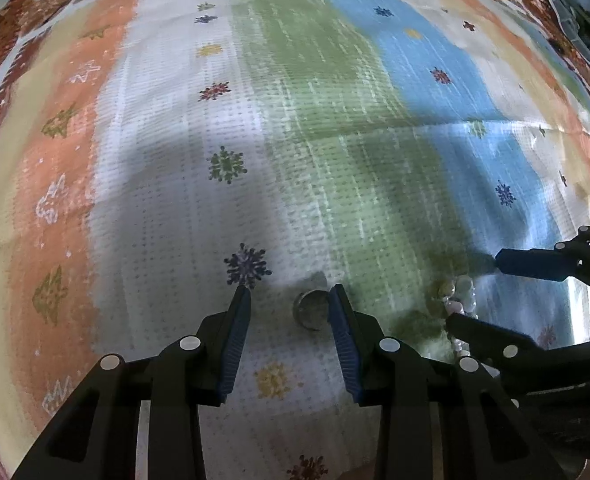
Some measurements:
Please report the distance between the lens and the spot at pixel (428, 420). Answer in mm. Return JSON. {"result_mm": 46}
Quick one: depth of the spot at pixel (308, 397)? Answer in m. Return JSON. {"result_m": 0.119}
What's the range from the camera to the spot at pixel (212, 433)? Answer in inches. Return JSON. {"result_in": 4.2}
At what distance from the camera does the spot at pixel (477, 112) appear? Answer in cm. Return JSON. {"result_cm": 17.9}
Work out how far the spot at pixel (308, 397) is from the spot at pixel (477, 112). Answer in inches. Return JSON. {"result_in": 9.8}
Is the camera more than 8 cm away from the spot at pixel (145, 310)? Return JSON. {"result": true}
